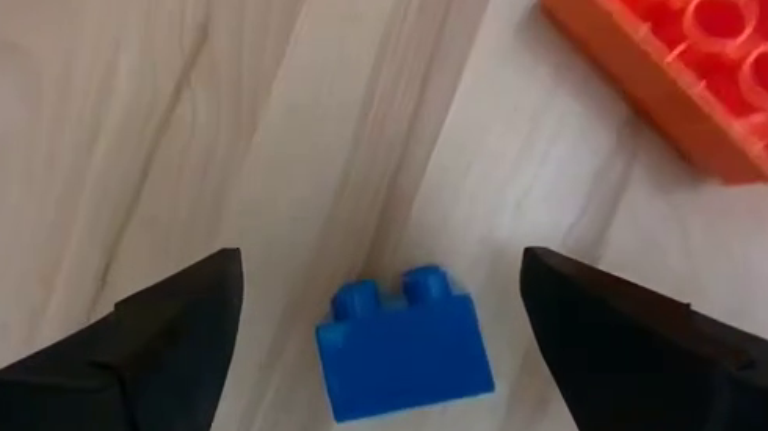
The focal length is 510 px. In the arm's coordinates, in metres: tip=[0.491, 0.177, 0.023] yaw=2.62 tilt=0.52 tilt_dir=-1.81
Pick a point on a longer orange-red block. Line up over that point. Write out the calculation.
Longer orange-red block: at (690, 38)
Where the gripper would land: (395, 265)
Offset right in the picture ≈ 0.064 m
Offset up in the picture ≈ 0.048 m
Picture right, in the arm's axes = (cos(yaw), sin(yaw)) = (cos(2.62), sin(2.62)) = (-0.867, 0.498)
Picture up, in the arm's axes = (-sin(yaw), cos(yaw)) = (-0.498, -0.867)
Move = offset right · picture right + offset up · picture up = 0.064 · (-0.867, 0.498) + 0.048 · (-0.498, -0.867) = (-0.079, -0.010) m
Goal = tip + move = (0.491, 0.177) + (-0.079, -0.010) = (0.412, 0.167) m
Length of the move = √((-0.079)² + (-0.010)²) = 0.080 m
Lined up before the move (within 0.02 m)? 0.080 ≥ 0.02, so no
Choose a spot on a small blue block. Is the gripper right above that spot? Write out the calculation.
Small blue block: at (403, 345)
Where the gripper would land: (395, 265)
Offset right in the picture ≈ 0.004 m
Offset up in the picture ≈ -0.014 m
Picture right, in the arm's axes = (cos(yaw), sin(yaw)) = (cos(2.62), sin(2.62)) = (-0.867, 0.498)
Picture up, in the arm's axes = (-sin(yaw), cos(yaw)) = (-0.498, -0.867)
Move = offset right · picture right + offset up · picture up = 0.004 · (-0.867, 0.498) + (-0.014) · (-0.498, -0.867) = (0.004, 0.014) m
Goal = tip + move = (0.491, 0.177) + (0.004, 0.014) = (0.495, 0.191) m
Length of the move = √(0.004² + 0.014²) = 0.015 m
Lined up (within 0.02 m)? 0.015 < 0.02, so yes
